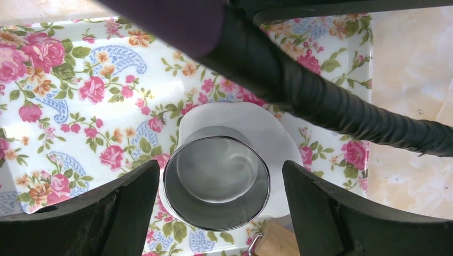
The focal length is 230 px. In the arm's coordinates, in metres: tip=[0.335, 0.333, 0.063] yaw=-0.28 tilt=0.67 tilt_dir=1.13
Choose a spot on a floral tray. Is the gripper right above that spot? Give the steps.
Floral tray: at (101, 88)
Where the gripper would land: (215, 146)
Gap right in the image ≈ -0.085 m
Gap up in the image ≈ 0.045 m
Image right, in the arm's axes = (cos(yaw), sin(yaw)) = (cos(-0.28), sin(-0.28)) = (0.961, -0.276)
Image up, in the arm's axes = (-sin(yaw), cos(yaw)) = (0.276, 0.961)
Move = gap right × image right + gap up × image up = -0.085 × (0.961, -0.276) + 0.045 × (0.276, 0.961) = (-0.069, 0.067) m
New position = tip + move = (0.335, 0.333) + (-0.069, 0.067) = (0.266, 0.400) m
Length of the move = √((-0.069)² + 0.067²) = 0.096 m
Lined up (within 0.02 m)? 0.096 ≥ 0.02, so no
